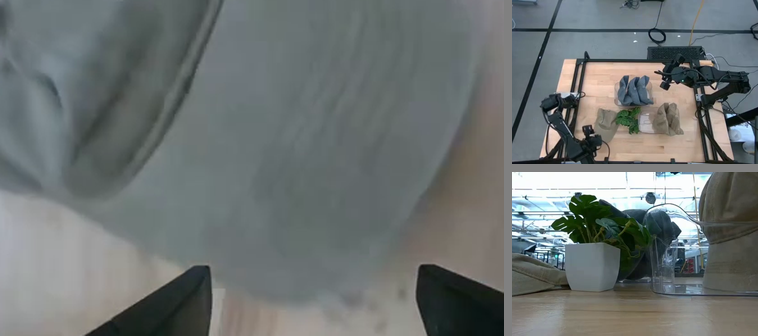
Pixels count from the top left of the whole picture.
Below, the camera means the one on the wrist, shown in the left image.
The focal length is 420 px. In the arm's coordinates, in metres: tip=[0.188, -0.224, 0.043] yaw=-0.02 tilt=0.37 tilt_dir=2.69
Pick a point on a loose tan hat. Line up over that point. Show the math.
Loose tan hat: at (240, 123)
Going straight down, the gripper lands at: (343, 231)
Gap right in the image ≈ -0.041 m
Gap up in the image ≈ 0.040 m
Image right, in the arm's axes = (cos(yaw), sin(yaw)) = (cos(-0.02), sin(-0.02)) = (1.000, -0.020)
Image up, in the arm's axes = (-sin(yaw), cos(yaw)) = (0.020, 1.000)
Move = gap right × image right + gap up × image up = -0.041 × (1.000, -0.020) + 0.040 × (0.020, 1.000) = (-0.040, 0.041) m
Target = tip + move = (0.188, -0.224) + (-0.040, 0.041) = (0.148, -0.183) m
Length of the move = √((-0.040)² + 0.041²) = 0.057 m
Lined up before the move (within 0.02 m)? 0.057 ≥ 0.02, so no
